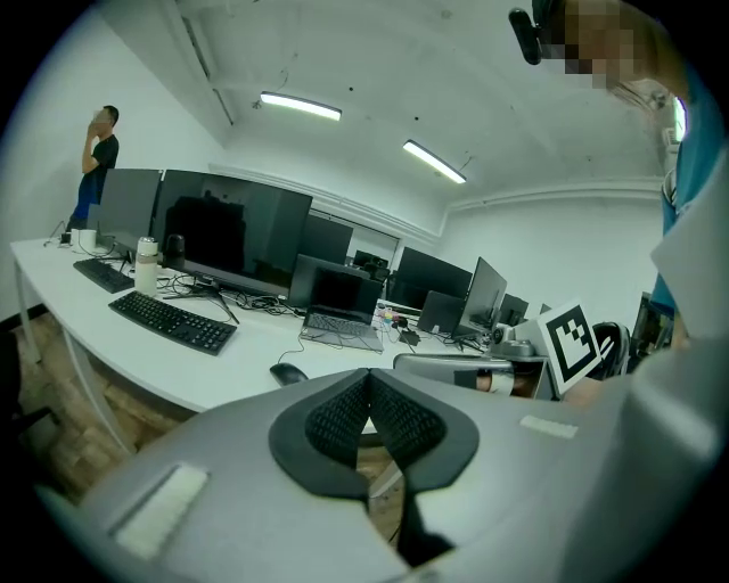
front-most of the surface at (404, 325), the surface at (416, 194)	the surface at (404, 325)
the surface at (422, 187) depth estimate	331 cm
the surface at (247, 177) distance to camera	246 cm
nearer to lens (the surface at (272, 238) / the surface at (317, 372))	the surface at (317, 372)
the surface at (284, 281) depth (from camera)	55 cm
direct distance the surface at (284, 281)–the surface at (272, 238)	15 cm
